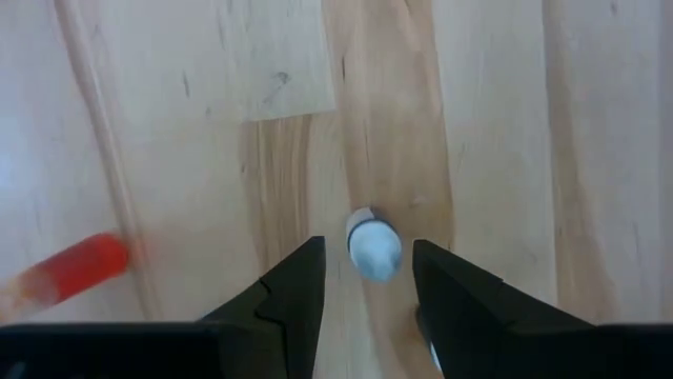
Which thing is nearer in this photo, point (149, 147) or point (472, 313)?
point (472, 313)

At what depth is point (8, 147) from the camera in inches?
5.51

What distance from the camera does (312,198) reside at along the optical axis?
0.145m

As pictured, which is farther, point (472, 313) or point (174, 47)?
point (174, 47)

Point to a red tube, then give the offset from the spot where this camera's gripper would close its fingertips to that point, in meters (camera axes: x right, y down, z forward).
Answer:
[73,267], offset (-0.108, 0.009, 0.015)

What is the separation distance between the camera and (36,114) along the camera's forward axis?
0.453 feet

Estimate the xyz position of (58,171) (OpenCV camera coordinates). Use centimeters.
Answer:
(-11.8, -0.9, 14.2)

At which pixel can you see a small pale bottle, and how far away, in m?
[373, 244], 0.109 m

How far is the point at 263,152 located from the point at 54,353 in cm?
11.0

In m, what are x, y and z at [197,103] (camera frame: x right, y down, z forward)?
(-0.058, -0.036, 0.138)

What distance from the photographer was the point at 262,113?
13.9cm

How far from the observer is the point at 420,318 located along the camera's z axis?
0.151m

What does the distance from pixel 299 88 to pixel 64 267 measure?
10.9 cm

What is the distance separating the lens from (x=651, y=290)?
0.501 ft

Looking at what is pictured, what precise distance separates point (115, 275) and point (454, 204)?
0.150 metres

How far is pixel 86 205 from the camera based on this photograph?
14.4cm

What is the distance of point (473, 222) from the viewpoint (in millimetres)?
147

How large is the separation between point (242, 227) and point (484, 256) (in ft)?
0.349
